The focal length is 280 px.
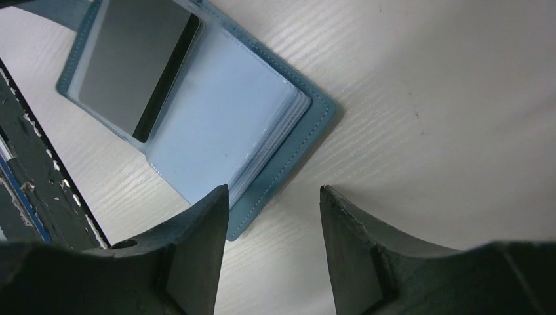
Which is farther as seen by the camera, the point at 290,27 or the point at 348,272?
the point at 290,27

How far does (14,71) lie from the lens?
0.233 meters

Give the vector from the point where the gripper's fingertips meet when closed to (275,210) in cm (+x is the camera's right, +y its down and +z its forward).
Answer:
(0.1, 1.4, 1.9)

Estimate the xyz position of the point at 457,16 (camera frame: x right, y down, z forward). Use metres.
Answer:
(0.078, -0.061, 0.121)

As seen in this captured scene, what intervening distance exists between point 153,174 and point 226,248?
7.3 centimetres

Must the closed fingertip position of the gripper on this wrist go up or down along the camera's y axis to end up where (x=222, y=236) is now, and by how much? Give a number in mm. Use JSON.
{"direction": "down", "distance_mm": 19}

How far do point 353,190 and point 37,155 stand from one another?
0.859 feet

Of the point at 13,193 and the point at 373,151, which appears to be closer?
the point at 373,151

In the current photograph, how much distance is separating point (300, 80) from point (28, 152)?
0.818ft

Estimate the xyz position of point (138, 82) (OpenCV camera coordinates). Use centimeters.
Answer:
(-8.7, -4.8, 17.7)

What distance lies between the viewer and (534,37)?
0.373 ft

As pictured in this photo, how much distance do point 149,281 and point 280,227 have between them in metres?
0.117

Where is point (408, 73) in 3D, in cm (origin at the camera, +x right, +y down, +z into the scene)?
(6.2, -4.0, 13.2)

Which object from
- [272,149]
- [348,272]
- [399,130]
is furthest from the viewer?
[272,149]

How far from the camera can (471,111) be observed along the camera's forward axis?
125 millimetres

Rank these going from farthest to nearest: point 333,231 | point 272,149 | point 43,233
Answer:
point 43,233 > point 272,149 > point 333,231

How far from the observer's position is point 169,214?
0.199m

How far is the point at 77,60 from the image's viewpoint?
0.647ft

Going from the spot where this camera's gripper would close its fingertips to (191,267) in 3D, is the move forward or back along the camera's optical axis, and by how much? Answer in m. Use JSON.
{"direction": "back", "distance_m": 0.066}

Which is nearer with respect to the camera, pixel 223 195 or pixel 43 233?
pixel 223 195

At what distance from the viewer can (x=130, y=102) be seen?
0.597ft

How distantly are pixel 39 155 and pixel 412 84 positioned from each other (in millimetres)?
289

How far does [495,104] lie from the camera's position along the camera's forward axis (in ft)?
0.399

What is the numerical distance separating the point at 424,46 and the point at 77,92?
22.3cm

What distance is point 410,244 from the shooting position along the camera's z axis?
74mm

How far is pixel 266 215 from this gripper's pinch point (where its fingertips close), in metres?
0.028

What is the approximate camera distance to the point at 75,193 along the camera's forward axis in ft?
0.759
